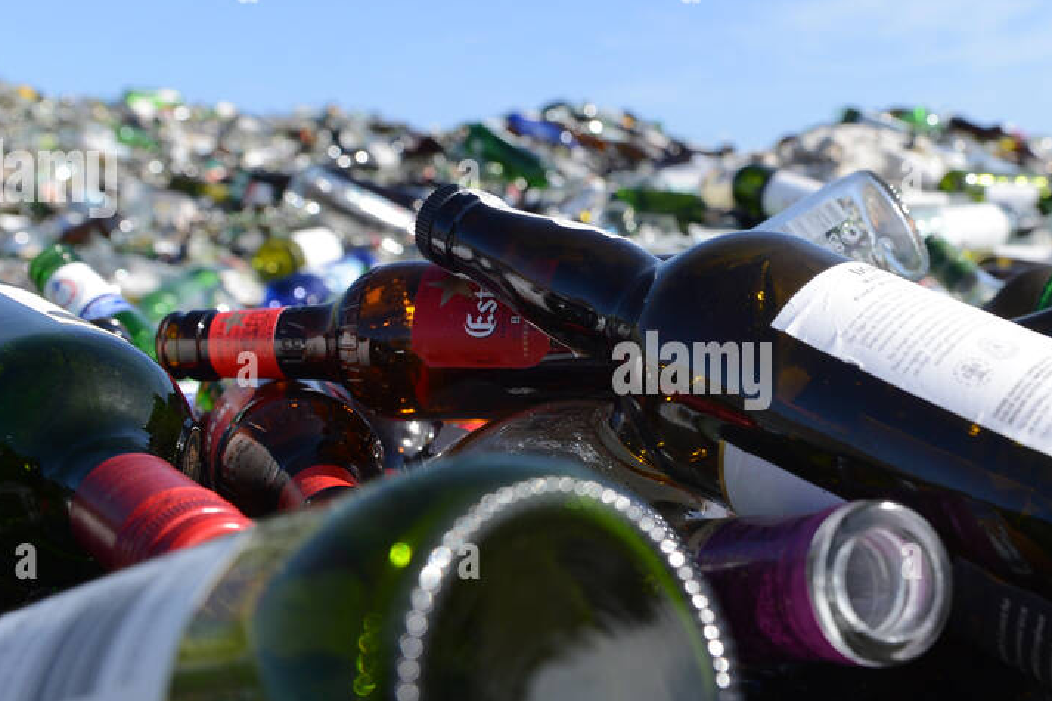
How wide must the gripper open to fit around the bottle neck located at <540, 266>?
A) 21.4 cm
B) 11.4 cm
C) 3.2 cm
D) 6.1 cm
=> C) 3.2 cm
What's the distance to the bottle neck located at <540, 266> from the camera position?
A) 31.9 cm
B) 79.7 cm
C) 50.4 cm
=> C) 50.4 cm
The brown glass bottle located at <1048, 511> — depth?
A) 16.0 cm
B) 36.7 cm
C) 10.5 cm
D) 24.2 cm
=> B) 36.7 cm
